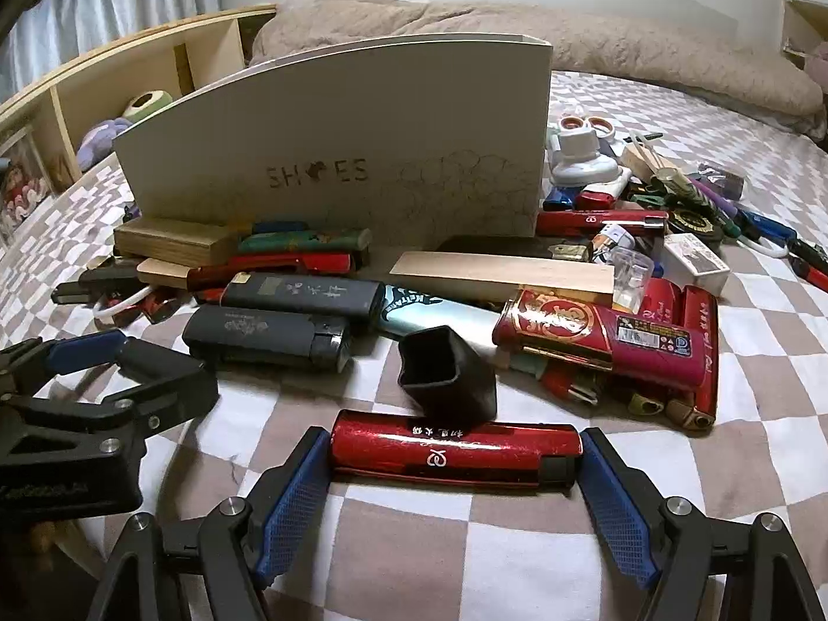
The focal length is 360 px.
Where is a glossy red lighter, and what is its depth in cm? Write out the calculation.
Location: (399, 447)
Opposite edges: (453, 484), (457, 428)
Apparent size = sqrt((457 - 453)^2 + (484 - 428)^2) = 56 px
Real size: about 1.7 cm
Distance from the camera = focal length * real size / apparent size = 360 * 1.7 / 56 = 10.9 cm
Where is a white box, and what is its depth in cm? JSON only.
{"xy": [688, 262], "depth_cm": 15.6}
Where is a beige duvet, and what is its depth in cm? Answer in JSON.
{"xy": [633, 48], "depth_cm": 64.5}
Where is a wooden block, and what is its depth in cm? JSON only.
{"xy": [451, 276], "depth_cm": 14.9}
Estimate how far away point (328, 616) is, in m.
0.075
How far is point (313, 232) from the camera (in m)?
0.182
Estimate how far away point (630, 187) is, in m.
0.233
